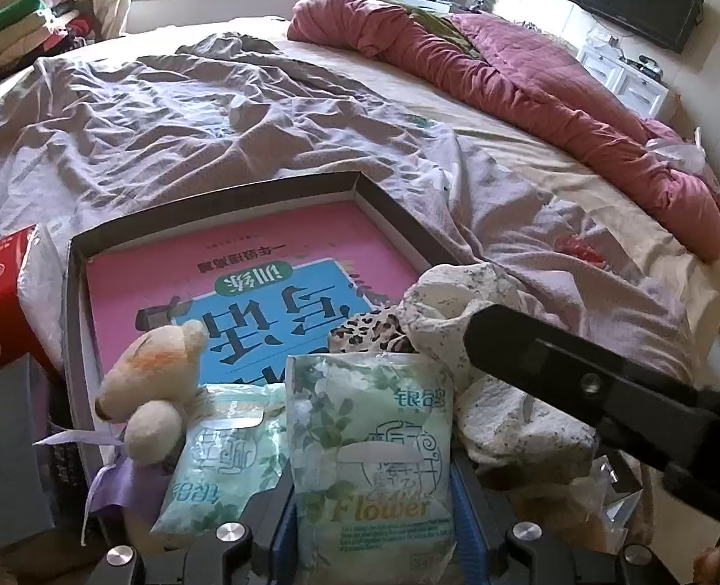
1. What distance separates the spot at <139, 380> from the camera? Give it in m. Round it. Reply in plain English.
Close to 0.12 m.
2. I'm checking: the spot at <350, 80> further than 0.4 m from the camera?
yes
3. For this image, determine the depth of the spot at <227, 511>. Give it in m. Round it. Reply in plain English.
0.09 m, roughly.
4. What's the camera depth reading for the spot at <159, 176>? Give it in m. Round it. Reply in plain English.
Looks like 0.28 m.
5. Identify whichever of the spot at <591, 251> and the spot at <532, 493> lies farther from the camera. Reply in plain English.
Probably the spot at <591, 251>.
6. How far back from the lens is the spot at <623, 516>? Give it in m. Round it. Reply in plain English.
Roughly 0.13 m.
